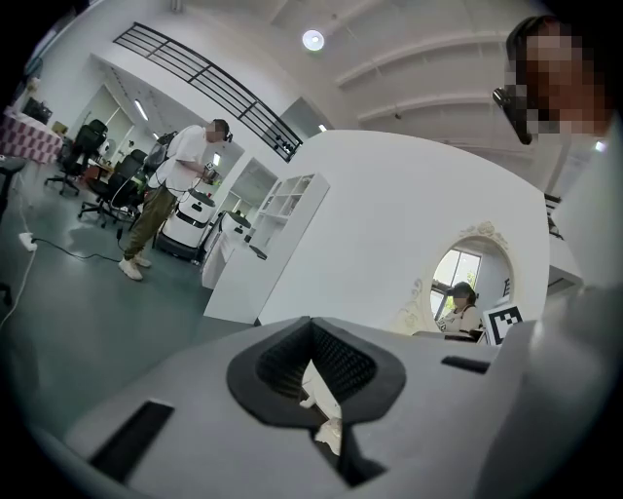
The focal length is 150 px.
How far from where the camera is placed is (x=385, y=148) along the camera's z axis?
1398 mm

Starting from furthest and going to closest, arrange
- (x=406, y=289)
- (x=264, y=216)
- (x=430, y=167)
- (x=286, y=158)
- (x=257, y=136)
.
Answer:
(x=286, y=158)
(x=257, y=136)
(x=264, y=216)
(x=430, y=167)
(x=406, y=289)

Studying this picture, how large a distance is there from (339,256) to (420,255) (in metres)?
0.61

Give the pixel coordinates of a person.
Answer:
(186,176)

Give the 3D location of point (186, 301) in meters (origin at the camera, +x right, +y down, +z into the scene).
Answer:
(-1.245, 0.559, 1.154)

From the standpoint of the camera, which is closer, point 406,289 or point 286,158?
point 406,289

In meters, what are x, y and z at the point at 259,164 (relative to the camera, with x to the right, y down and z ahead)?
(-1.197, -1.898, 3.052)

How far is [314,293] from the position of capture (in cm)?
119.4

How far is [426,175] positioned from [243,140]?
3377mm

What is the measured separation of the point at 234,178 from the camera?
2.74m

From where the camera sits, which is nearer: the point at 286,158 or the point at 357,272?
the point at 357,272

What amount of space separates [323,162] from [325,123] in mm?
3325

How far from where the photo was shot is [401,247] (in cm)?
89.3

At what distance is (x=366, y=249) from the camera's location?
1.07m

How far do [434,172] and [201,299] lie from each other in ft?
8.41

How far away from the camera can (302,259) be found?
1483 millimetres

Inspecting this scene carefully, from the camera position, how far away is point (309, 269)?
1.36 m

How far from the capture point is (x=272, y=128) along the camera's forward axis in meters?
3.16
